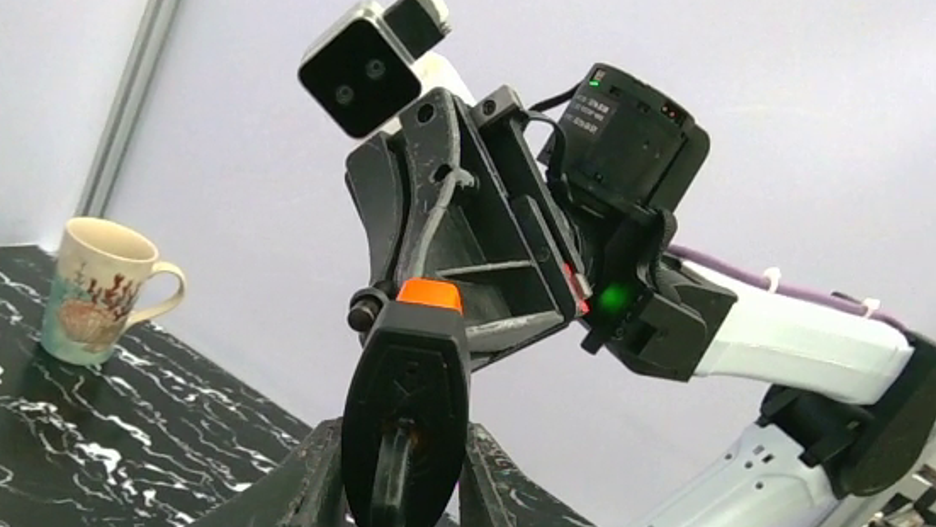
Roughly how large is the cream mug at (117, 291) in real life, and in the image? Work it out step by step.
Actual size ≈ 14.9 cm
Opposite edges: (101, 363), (131, 230)
Apparent size = √((131 - 101)² + (363 - 230)²) = 136 px
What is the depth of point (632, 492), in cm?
83.1
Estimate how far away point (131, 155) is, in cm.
90.9
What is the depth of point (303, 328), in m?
0.891
